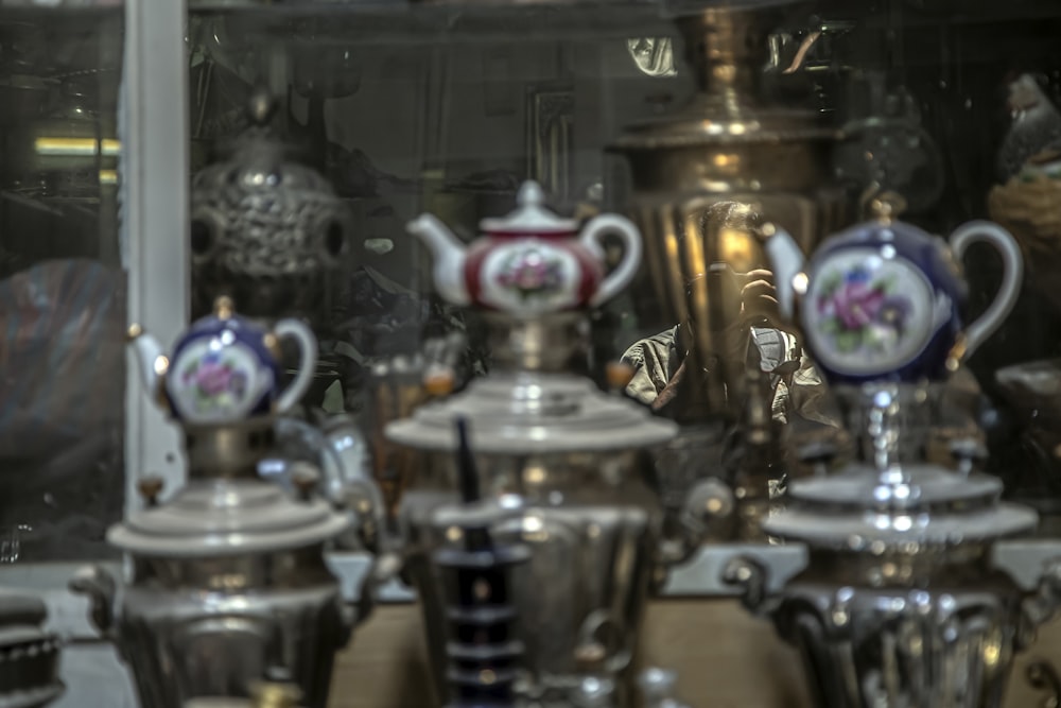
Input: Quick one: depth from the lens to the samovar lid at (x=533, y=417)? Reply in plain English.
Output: The camera is 202 cm from the samovar lid at (x=533, y=417).
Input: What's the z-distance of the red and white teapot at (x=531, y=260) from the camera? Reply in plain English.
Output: 203 cm, roughly.
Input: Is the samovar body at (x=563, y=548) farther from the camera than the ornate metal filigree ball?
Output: no
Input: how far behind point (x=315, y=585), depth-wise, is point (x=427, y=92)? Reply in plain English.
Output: That's about 49 cm.
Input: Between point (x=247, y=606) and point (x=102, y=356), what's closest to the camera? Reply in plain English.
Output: Point (x=247, y=606) is closest.
